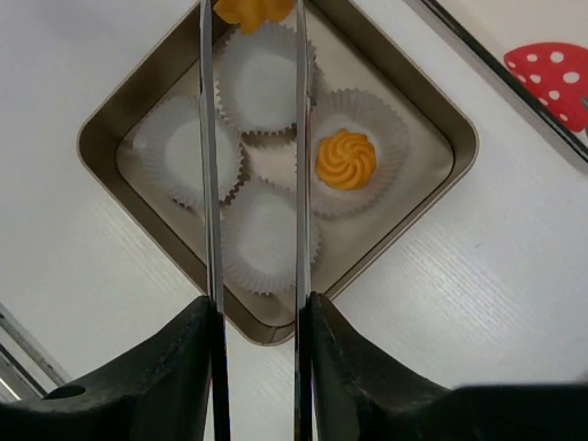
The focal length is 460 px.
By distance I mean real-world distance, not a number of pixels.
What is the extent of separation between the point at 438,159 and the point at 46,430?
0.308 metres

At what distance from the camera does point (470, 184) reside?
0.317 meters

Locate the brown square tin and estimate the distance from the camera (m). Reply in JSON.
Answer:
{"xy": [97, 150], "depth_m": 0.298}

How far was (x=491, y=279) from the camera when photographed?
316 millimetres

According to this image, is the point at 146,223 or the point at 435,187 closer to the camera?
the point at 146,223

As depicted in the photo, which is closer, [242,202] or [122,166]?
[242,202]

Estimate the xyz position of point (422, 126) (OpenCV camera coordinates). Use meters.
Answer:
(0.088, -0.064, 0.316)

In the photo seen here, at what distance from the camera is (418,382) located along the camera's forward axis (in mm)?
76

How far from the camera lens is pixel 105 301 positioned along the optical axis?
13.13 inches

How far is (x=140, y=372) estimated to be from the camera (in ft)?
0.269

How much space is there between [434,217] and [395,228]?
2.9cm

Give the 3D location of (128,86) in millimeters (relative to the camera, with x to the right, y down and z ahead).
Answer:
(-103, -83, 283)

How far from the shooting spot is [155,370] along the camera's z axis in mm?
83

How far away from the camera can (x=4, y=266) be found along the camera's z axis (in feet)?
1.110

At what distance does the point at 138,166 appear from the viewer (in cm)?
33.0

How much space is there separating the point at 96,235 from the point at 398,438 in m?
0.330

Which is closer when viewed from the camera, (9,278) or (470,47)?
(470,47)

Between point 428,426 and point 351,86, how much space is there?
30.3 cm
